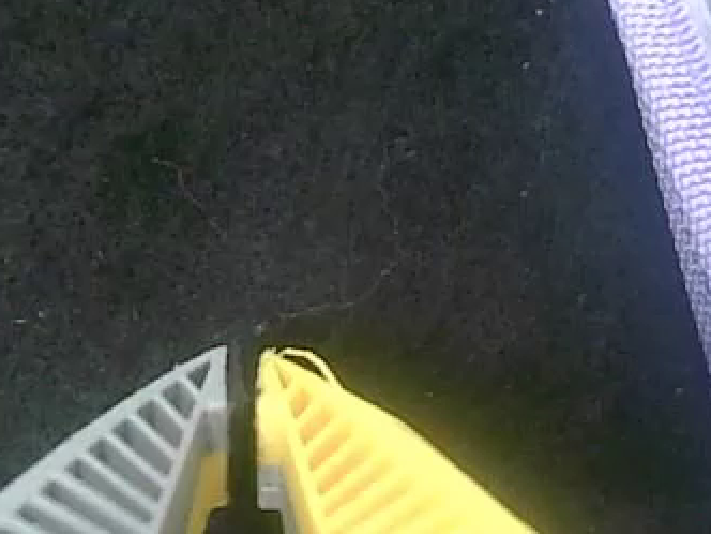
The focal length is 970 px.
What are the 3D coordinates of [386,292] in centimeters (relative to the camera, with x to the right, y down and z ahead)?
(0.4, 0.4, 13.4)

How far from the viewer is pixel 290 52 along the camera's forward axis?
0.134 metres

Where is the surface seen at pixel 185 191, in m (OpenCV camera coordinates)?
(-0.023, -0.010, 0.132)

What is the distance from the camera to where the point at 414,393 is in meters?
0.134

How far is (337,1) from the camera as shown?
13.5 cm

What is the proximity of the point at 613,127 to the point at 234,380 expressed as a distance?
63 millimetres

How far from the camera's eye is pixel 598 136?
0.136m

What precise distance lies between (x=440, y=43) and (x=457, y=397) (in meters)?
0.049

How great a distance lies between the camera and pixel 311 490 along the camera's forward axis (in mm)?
101

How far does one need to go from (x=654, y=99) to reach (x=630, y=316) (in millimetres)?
34

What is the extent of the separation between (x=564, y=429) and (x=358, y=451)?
1.60 inches

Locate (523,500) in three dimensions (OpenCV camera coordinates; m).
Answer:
(0.023, 0.032, 0.135)

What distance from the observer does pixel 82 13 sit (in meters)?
0.132

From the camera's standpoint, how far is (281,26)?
13.4cm

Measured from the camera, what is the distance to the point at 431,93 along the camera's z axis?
13.5 cm

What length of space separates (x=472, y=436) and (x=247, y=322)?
34mm

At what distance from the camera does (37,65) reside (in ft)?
0.432
